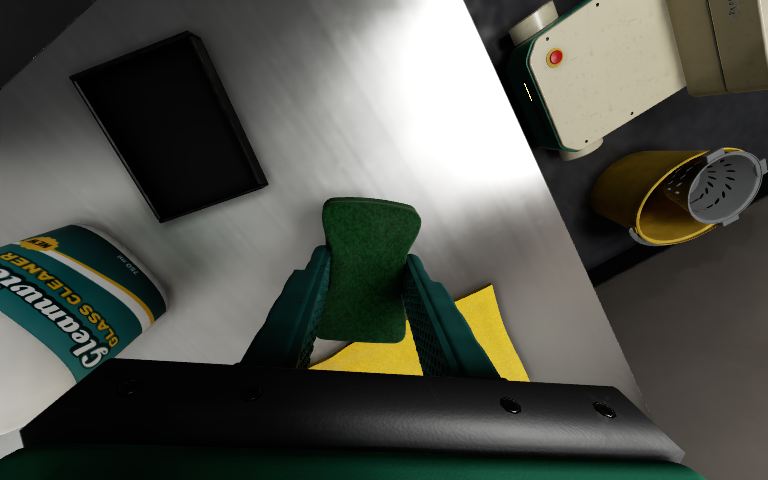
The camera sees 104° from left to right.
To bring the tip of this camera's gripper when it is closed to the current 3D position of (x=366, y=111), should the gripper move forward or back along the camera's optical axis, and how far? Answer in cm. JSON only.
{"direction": "forward", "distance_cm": 2.7}

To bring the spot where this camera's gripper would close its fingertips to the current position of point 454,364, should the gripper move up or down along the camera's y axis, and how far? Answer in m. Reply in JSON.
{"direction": "down", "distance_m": 0.023}

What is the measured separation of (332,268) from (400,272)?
0.04 m

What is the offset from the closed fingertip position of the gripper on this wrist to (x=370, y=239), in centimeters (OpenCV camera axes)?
(0.4, -1.8, -1.9)

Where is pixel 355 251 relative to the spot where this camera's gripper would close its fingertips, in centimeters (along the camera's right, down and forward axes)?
(-0.6, -1.1, -1.8)

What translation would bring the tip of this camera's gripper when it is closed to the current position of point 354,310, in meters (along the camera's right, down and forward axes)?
(-0.008, 0.029, -0.006)

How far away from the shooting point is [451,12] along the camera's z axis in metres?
0.21

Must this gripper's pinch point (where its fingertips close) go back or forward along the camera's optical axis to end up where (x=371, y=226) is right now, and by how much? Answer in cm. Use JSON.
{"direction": "back", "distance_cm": 2.1}

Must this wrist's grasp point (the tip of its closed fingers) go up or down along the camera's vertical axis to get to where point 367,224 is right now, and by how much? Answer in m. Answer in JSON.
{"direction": "up", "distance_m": 0.028}

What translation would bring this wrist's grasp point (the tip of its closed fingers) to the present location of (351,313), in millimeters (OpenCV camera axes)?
(-10, 31, -6)

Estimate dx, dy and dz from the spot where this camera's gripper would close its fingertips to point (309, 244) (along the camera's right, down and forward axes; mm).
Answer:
(-55, -14, 62)

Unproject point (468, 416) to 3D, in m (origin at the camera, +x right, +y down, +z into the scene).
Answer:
(0.018, 0.039, 0.066)

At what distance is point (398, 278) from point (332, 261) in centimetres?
4.3

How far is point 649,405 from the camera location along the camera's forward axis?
2.715 feet

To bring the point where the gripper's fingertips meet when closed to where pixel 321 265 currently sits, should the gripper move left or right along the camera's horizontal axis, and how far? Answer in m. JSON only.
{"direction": "left", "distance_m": 0.023}

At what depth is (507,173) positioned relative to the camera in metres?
0.26

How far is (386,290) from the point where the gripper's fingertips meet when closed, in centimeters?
2.3

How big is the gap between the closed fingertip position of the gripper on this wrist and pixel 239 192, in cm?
11.8

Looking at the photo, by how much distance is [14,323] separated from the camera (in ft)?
0.56

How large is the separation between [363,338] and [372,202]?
0.09 meters
